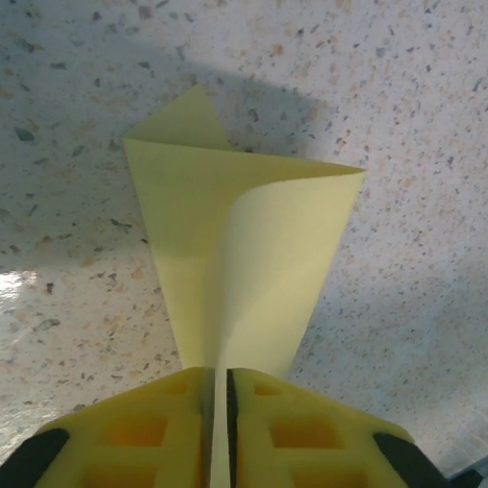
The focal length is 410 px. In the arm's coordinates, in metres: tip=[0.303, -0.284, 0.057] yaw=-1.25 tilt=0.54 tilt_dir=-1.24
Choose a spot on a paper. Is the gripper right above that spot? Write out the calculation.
Paper: pixel (246, 226)
Where the gripper would land: (145, 289)
Error right in the picture ≈ 0.032 m
Error up in the picture ≈ 0.018 m
Picture right, in the arm's axes = (cos(yaw), sin(yaw)) = (cos(-1.25), sin(-1.25)) = (0.315, -0.949)
Picture up, in the arm's axes = (-sin(yaw), cos(yaw)) = (0.949, 0.315)
Move = error right · picture right + error up · picture up = 0.032 · (0.315, -0.949) + 0.018 · (0.949, 0.315) = (0.027, -0.025) m
New position = tip + move = (0.303, -0.284) + (0.027, -0.025) = (0.330, -0.309) m
Distance to move = √(0.027² + (-0.025)²) = 0.037 m
Lined up (within 0.02 m)? 0.037 ≥ 0.02, so no
